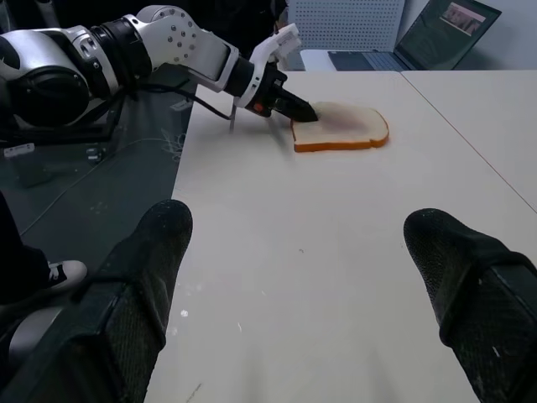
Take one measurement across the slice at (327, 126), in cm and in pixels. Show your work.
Actual span ≈ 13.9 cm
Edge pixels: (292, 128), (387, 123)
Span in pixels = sqrt((387 - 292)^2 + (128 - 123)^2) = 95 px
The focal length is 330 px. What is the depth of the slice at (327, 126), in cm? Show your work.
Distance from the camera = focal length * actual span / span in pixels = 330 * 13.9 / 95 = 48.3 cm
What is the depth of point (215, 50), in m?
0.416
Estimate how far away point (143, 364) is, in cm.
6.9
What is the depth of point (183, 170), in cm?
38.5
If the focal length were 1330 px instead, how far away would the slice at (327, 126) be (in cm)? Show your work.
Distance from the camera = focal length * actual span / span in pixels = 1330 * 13.9 / 95 = 194.6 cm
